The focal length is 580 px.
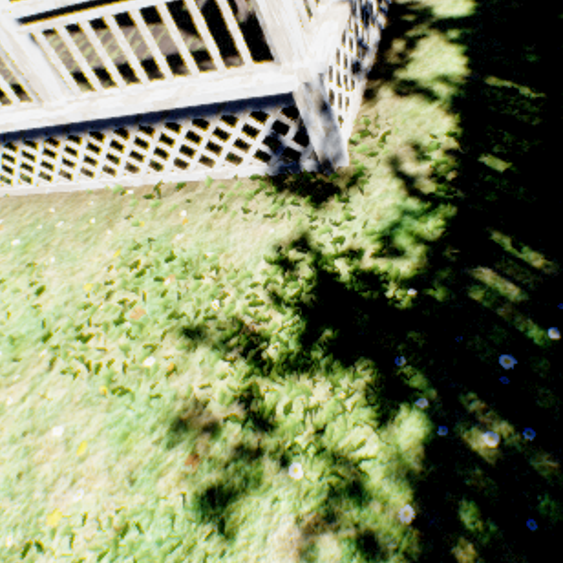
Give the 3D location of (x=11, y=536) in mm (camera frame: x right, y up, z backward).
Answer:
(-1652, -1525, -3935)

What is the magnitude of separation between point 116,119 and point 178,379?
8.65ft

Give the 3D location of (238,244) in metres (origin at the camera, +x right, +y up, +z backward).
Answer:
(-0.36, 0.35, -5.02)

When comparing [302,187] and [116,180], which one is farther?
[116,180]

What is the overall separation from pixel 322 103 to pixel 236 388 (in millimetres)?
2341

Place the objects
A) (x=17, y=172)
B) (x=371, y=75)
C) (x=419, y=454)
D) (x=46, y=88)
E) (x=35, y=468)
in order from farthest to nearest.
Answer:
(x=17, y=172)
(x=371, y=75)
(x=46, y=88)
(x=35, y=468)
(x=419, y=454)

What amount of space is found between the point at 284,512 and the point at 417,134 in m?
3.30

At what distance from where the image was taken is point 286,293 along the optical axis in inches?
176

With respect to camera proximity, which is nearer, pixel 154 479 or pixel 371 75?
pixel 154 479

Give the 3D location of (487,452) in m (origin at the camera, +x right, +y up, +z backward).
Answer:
(1.11, -0.89, -3.27)

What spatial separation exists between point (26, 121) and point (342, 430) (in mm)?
4190

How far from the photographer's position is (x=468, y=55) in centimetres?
561

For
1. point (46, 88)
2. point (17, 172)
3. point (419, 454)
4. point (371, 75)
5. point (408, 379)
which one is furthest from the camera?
point (17, 172)

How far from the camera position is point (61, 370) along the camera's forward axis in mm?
4815

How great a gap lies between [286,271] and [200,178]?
1.74 meters

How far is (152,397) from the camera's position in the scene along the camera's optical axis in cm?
429

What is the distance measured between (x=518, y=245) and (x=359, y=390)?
1.45 meters

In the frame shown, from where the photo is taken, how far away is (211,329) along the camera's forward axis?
452 cm

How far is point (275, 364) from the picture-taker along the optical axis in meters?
4.06

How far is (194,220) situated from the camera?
5.45 metres

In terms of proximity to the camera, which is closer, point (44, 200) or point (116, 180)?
point (116, 180)

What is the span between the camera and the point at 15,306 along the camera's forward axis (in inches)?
219

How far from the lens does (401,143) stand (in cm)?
512
